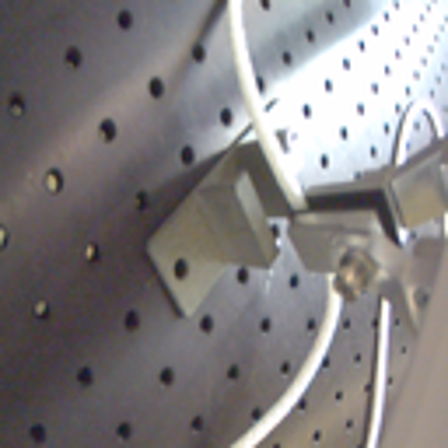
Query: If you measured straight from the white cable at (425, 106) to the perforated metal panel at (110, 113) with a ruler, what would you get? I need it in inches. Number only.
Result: 10.4
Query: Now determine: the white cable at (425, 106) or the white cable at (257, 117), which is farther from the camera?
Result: white cable at (425, 106)
